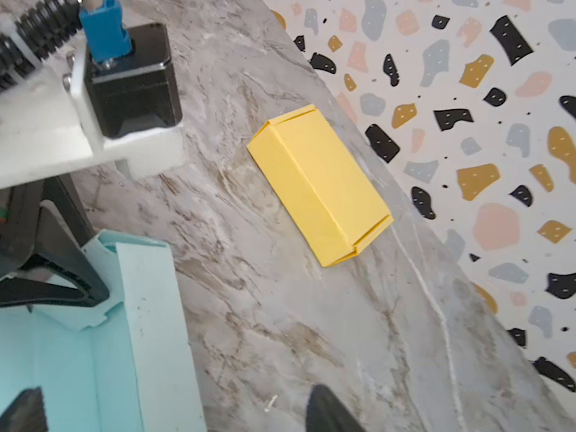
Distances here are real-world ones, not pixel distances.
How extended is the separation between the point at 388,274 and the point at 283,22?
41.7 centimetres

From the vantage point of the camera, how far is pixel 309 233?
457mm

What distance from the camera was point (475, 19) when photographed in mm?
581

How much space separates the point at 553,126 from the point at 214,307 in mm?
467

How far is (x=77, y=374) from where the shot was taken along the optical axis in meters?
0.25

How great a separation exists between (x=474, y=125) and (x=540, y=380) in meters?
0.31

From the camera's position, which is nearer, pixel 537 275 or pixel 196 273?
pixel 196 273

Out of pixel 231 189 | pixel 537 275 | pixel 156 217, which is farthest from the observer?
pixel 537 275

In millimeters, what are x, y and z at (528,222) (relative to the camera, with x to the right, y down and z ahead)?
(290, 2, 629)

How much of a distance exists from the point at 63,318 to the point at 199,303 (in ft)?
0.39

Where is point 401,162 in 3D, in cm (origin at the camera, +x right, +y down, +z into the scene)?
(15.8, -7.8, 68.1)

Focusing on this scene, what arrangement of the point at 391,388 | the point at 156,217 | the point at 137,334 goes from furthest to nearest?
the point at 391,388 > the point at 156,217 > the point at 137,334

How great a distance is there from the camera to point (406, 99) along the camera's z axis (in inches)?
25.58

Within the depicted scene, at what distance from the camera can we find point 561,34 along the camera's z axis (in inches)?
21.71

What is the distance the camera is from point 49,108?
13.2 cm

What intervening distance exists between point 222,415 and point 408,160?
0.47 m

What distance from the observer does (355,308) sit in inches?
18.46

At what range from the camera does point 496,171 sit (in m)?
0.63

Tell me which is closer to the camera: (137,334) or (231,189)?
(137,334)

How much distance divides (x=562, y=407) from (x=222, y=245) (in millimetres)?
505

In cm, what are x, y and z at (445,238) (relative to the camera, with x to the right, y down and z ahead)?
(21.3, 2.6, 68.6)

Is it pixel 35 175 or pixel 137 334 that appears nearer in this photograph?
pixel 35 175

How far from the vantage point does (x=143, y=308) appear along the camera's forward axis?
183 mm
